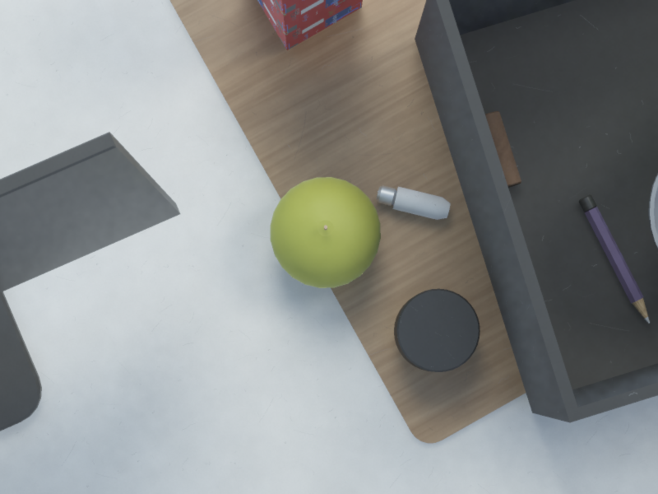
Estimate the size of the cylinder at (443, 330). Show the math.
Actual span ≈ 6.3 cm
Edges: (394, 330), (479, 330)
Span in the image = 479 − 394 = 85 px
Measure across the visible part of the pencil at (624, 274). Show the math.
Actual span ≈ 10.7 cm
Edges: (584, 197), (649, 323)
Span in the image = √((649 − 584)² + (323 − 197)²) = 142 px
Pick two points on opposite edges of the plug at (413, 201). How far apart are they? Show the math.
Actual span ≈ 5.5 cm
Edges: (377, 193), (448, 210)
Span in the image = √((448 − 377)² + (210 − 193)²) = 73 px
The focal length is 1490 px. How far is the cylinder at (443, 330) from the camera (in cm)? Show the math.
Depth = focal length × actual span ÷ span in the image = 1490 × 6.3 ÷ 85 = 110.4 cm
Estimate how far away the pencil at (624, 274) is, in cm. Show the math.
Depth = focal length × actual span ÷ span in the image = 1490 × 10.7 ÷ 142 = 112.3 cm
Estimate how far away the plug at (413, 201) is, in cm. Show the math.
Depth = focal length × actual span ÷ span in the image = 1490 × 5.5 ÷ 73 = 112.3 cm
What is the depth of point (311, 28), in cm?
112.0
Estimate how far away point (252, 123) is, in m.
1.144
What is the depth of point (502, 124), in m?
1.128
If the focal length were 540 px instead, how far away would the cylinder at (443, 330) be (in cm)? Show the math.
Depth = focal length × actual span ÷ span in the image = 540 × 6.3 ÷ 85 = 40.0 cm
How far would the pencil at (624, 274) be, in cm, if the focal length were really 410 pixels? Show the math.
Depth = focal length × actual span ÷ span in the image = 410 × 10.7 ÷ 142 = 30.9 cm
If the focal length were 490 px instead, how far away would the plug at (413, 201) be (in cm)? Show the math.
Depth = focal length × actual span ÷ span in the image = 490 × 5.5 ÷ 73 = 36.9 cm
